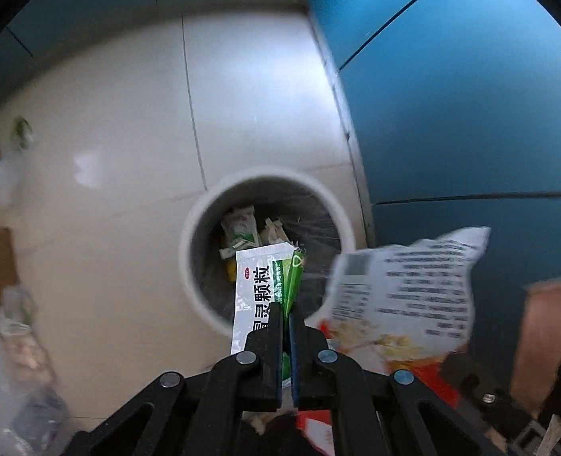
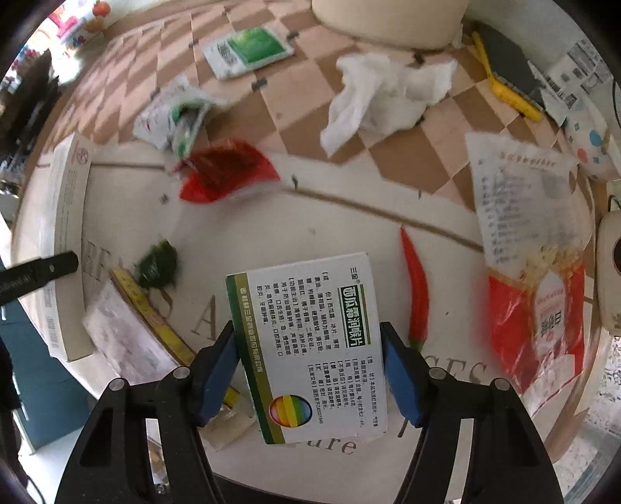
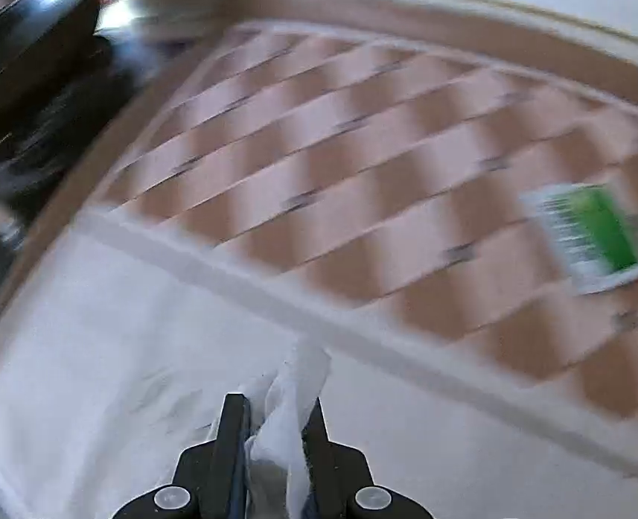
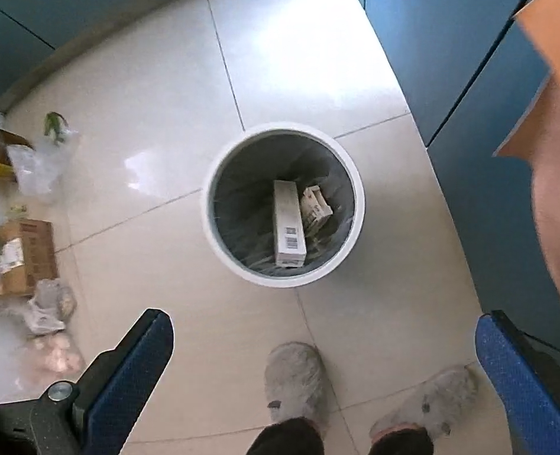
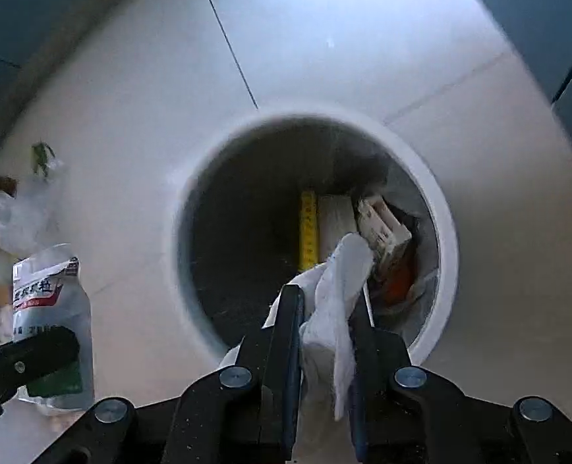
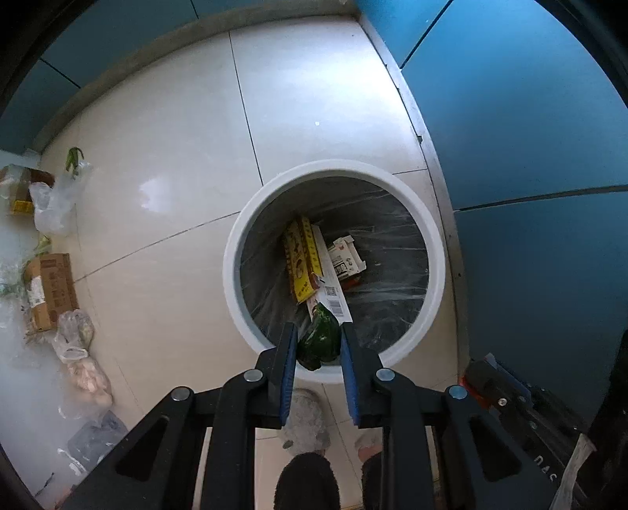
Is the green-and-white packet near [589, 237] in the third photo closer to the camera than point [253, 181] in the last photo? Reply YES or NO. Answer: YES.
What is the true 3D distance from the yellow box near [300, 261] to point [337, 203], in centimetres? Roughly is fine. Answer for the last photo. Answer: 10 cm.
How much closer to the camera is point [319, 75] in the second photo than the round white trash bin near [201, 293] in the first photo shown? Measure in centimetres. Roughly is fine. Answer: 19 cm.
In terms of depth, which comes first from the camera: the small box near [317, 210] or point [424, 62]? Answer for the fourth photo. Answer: Point [424, 62].
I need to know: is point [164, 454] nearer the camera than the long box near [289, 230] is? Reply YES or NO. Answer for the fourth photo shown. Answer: NO.
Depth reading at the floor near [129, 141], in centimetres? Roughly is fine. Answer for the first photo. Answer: 48 cm.
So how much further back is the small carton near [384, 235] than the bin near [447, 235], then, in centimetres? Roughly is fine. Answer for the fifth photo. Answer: 15 cm.
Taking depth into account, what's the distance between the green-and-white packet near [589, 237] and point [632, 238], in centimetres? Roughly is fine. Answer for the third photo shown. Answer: 4 cm.
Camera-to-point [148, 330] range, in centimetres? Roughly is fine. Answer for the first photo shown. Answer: 50 cm.
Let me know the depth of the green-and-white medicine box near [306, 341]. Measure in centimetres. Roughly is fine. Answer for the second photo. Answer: 9 cm.
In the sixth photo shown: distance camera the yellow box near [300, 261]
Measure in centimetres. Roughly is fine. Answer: 36 cm.
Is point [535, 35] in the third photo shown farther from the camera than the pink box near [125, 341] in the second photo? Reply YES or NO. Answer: YES.
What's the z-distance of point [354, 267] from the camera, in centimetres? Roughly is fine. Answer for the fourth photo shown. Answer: 76 cm.
